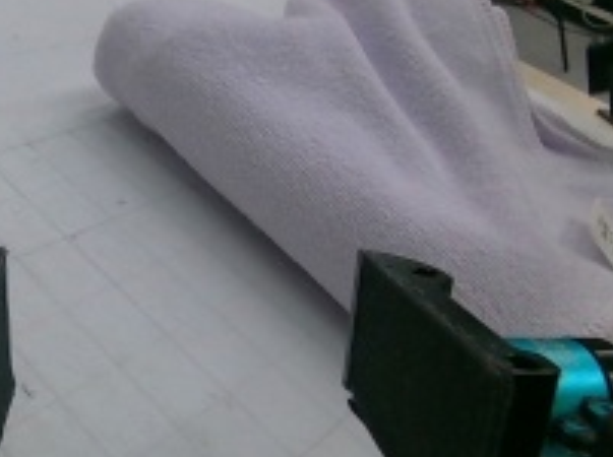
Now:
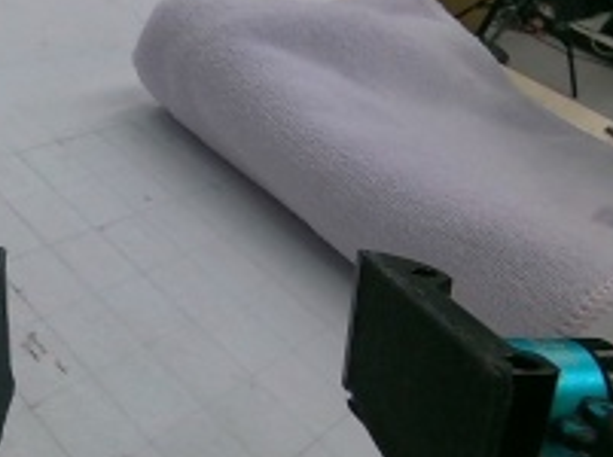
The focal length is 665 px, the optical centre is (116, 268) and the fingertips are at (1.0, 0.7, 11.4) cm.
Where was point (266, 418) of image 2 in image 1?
[244, 440]
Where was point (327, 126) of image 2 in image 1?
[298, 129]
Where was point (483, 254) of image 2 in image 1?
[468, 260]
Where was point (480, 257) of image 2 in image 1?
[465, 263]
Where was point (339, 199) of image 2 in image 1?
[313, 206]
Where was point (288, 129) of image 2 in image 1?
[257, 131]
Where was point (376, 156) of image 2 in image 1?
[348, 159]
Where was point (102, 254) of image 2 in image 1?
[73, 265]
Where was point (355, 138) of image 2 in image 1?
[326, 141]
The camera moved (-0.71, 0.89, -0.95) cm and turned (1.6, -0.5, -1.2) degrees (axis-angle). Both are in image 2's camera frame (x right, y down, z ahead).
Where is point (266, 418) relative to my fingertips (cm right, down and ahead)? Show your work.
In image 1: (244, 440)
Lens distortion: small
Without the rotation = (244, 440) rotated by (-1.6, 0.5, 1.2) degrees = (247, 463)
Parallax in y = 463 - 418 = 45 px
Pixels from centre = 463 - 268 = 195 px
Depth = (focal length * move down - pixels from centre * move ahead) / parallax = (665 * 0.89 - 195 * (-0.95)) / 45 = (591.85 - (-185.25)) / 45 = 777.1 / 45 = 17.3 cm
Right of the camera = (x - centre x) * depth / focal length = (266 - 116) * 17.3 / 665 = 3.9 cm
Down from the camera = (y - centre y) * depth / focal length = (418 - 268) * 17.3 / 665 = 3.9 cm
From the fingertips = (right, down, depth) - fingertips = (3.9, 3.9, 17.3) - (1.0, 0.7, 11.4) = (2.9, 3.2, 5.9) cm
Would closing now pinch that exact spot? no
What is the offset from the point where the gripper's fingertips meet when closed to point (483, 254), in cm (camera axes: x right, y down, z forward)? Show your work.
In image 1: (468, 260)
Lens distortion: small
Without the rotation = (468, 260) rotated by (-1.6, 0.5, 1.2) degrees = (475, 286)
Parallax in y = 286 - 254 = 32 px
Pixels from centre = 286 - 268 = 18 px
Depth = (focal length * move down - pixels from centre * move ahead) / parallax = (665 * 0.89 - 18 * (-0.95)) / 32 = (591.85 - (-17.1)) / 32 = 608.95 / 32 = 19.0 cm
Right of the camera = (x - centre x) * depth / focal length = (483 - 116) * 19.0 / 665 = 10.5 cm
Down from the camera = (y - centre y) * depth / focal length = (254 - 268) * 19.0 / 665 = -0.4 cm
From the fingertips = (right, down, depth) - fingertips = (10.5, -0.4, 19.0) - (1.0, 0.7, 11.4) = (9.5, -1.1, 7.6) cm
Would closing now pinch that exact spot? no
